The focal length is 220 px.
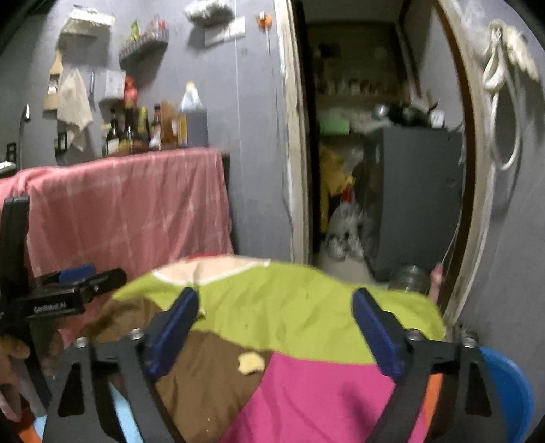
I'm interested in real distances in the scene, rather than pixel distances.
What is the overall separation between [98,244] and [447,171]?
1.323m

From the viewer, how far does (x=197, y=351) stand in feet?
0.688

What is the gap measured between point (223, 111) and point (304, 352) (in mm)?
747

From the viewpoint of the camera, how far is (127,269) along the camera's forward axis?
347mm

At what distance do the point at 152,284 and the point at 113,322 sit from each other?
10.1cm

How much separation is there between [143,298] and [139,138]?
63.6 cm

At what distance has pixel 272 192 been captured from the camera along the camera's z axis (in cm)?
73.0

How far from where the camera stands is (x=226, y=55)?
610 millimetres

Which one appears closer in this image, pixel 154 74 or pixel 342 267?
pixel 154 74

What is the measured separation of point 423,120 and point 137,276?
1444 mm

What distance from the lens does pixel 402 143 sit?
838 millimetres

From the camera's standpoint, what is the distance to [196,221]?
543 mm

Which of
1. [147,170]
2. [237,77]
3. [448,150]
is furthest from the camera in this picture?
[448,150]

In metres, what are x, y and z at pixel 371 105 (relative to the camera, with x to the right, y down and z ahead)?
(0.862, -1.028, 1.561)

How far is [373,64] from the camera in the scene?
141.7cm

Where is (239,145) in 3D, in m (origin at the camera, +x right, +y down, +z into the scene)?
(-0.113, -0.259, 0.708)

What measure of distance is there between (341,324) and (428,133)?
1.030 m

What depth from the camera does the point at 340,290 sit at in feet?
1.013

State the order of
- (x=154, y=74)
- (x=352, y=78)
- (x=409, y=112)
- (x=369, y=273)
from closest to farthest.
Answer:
1. (x=154, y=74)
2. (x=409, y=112)
3. (x=369, y=273)
4. (x=352, y=78)

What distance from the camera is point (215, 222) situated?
62.6cm

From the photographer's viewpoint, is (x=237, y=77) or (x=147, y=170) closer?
(x=147, y=170)

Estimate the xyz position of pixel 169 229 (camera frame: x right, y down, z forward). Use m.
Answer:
(-0.232, 0.017, 0.451)

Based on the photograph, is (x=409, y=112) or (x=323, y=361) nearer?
(x=323, y=361)
